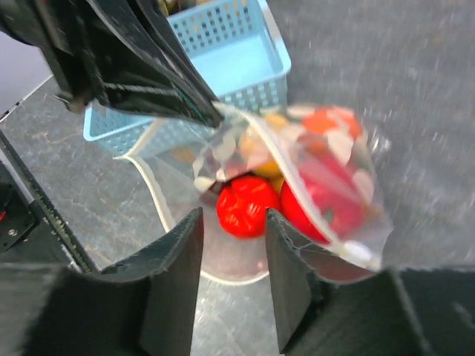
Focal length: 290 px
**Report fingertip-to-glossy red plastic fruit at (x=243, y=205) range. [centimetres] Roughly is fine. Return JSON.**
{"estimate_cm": 12}

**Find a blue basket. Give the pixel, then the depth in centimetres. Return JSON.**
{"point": [252, 96], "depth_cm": 41}

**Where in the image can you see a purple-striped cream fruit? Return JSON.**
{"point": null}

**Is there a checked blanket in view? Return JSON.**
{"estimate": false}

